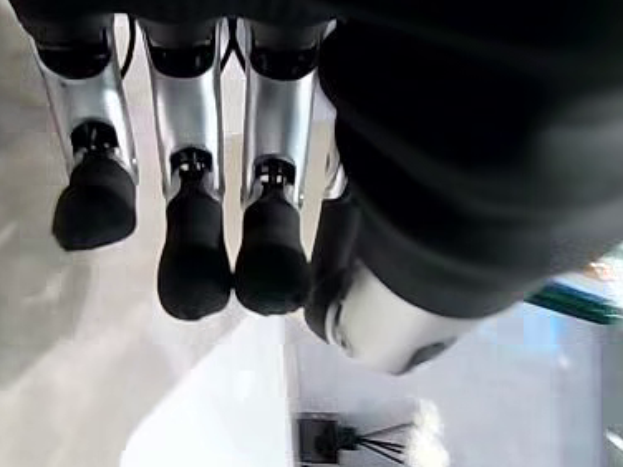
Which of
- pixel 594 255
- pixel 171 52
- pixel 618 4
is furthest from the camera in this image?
pixel 171 52

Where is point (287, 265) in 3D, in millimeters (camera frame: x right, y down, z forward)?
(-6, 8, 129)

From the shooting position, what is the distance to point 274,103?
132 mm

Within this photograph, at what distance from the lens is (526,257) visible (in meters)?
0.074

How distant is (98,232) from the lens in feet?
0.403

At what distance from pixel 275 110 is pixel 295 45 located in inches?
0.70

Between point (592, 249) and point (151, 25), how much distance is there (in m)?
0.100

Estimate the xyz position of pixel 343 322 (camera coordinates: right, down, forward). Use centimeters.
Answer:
(0.7, 2.2, 12.6)

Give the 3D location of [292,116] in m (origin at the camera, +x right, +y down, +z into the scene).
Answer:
(-0.005, -0.031, 0.136)

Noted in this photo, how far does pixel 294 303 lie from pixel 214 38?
0.228ft

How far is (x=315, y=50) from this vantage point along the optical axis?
0.413 feet

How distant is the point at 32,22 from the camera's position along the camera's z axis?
0.095 meters

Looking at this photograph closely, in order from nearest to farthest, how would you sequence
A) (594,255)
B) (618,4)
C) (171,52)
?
(618,4) < (594,255) < (171,52)

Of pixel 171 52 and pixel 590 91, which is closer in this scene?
pixel 590 91

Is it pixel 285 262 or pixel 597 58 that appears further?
pixel 285 262

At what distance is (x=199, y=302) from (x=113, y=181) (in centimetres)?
3.8

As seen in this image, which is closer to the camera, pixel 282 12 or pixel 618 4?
pixel 618 4

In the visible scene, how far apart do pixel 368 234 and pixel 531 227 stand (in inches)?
1.10

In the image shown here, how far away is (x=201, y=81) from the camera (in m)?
0.134

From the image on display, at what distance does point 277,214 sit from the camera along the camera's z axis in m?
0.138

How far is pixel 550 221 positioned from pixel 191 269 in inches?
3.48

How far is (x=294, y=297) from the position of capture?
13.0 cm

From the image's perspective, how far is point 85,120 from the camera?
0.124 meters
